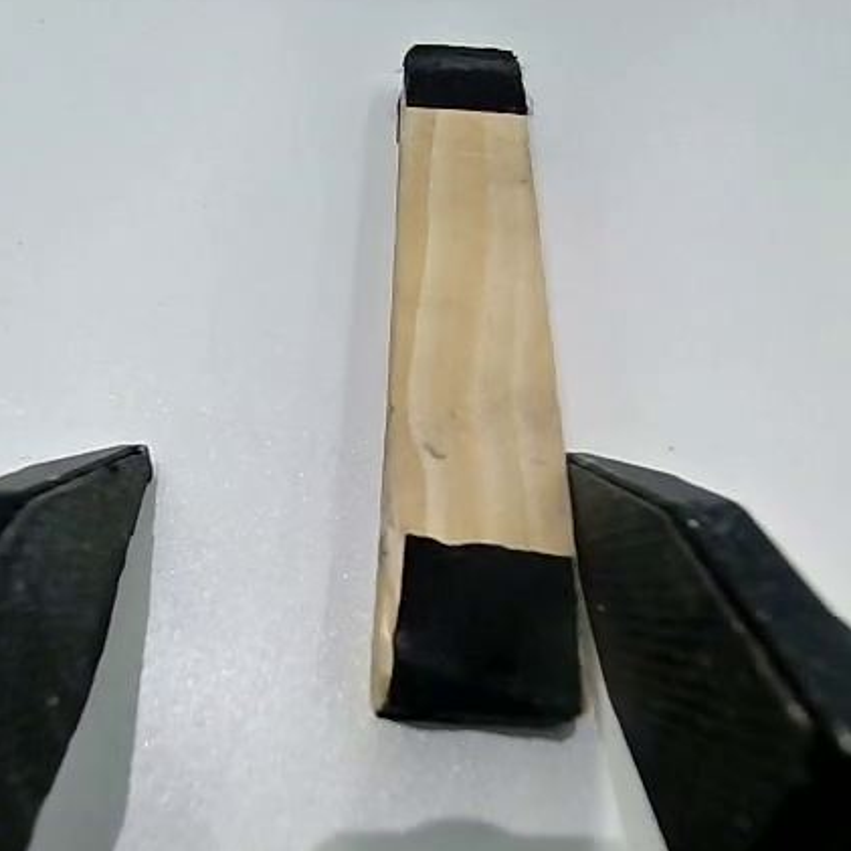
width of the short crossbar: 2.7 cm
the short crossbar camera range: 9.9 cm
